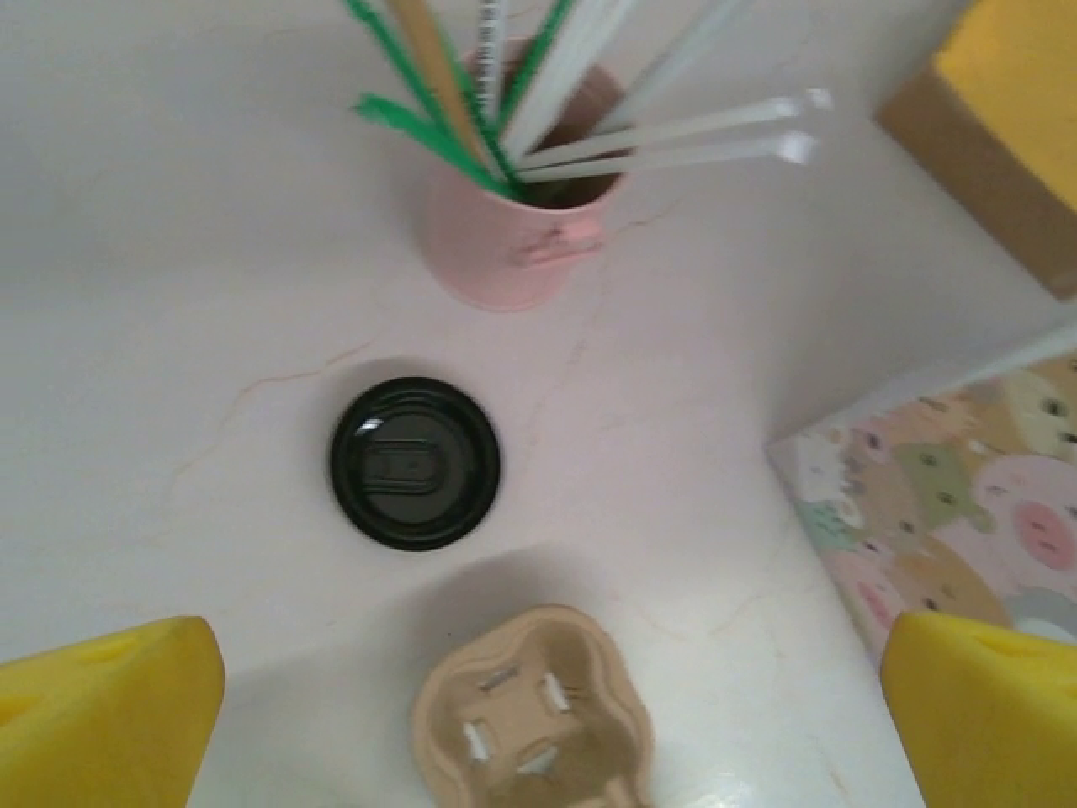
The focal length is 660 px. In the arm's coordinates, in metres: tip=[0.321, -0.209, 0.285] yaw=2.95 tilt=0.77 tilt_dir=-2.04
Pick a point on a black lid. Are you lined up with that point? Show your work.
Black lid: at (413, 455)
Where the gripper would land if lowered vertically: (418, 615)
Error right in the picture ≈ -0.008 m
Error up in the picture ≈ 0.082 m
Picture right, in the arm's axes = (cos(yaw), sin(yaw)) = (cos(2.95), sin(2.95)) = (-0.982, 0.190)
Picture up, in the arm's axes = (-sin(yaw), cos(yaw)) = (-0.190, -0.982)
Move = error right × picture right + error up × picture up = -0.008 × (-0.982, 0.190) + 0.082 × (-0.190, -0.982) = (-0.008, -0.082) m
Goal = tip + move = (0.321, -0.209) + (-0.008, -0.082) = (0.313, -0.291) m
Distance to move = √((-0.008)² + (-0.082)²) = 0.082 m
Lined up (within 0.02 m)? 0.082 ≥ 0.02, so no
